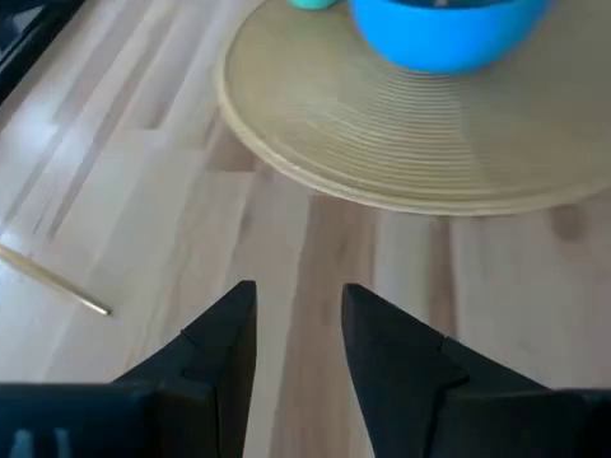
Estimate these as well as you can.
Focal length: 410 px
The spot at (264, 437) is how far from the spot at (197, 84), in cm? 30.1 centimeters
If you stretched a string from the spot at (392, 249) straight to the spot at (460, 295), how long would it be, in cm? 4.5 centimeters
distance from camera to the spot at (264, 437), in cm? 19.8 centimeters
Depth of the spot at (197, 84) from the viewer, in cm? 37.0 centimeters
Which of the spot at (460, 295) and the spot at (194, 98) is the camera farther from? the spot at (194, 98)
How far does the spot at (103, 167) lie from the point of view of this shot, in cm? 31.8 centimeters
